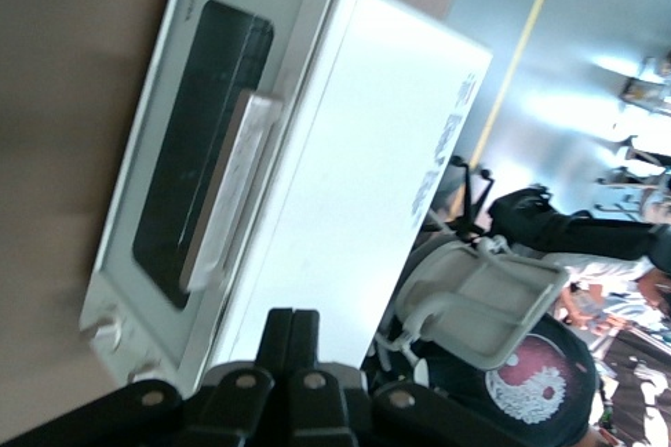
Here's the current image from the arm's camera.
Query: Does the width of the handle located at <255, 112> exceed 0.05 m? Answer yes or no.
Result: No
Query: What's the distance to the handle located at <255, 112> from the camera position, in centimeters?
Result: The camera is 31.4 cm from the handle located at <255, 112>.
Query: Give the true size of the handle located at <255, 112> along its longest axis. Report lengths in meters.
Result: 0.131 m or so.
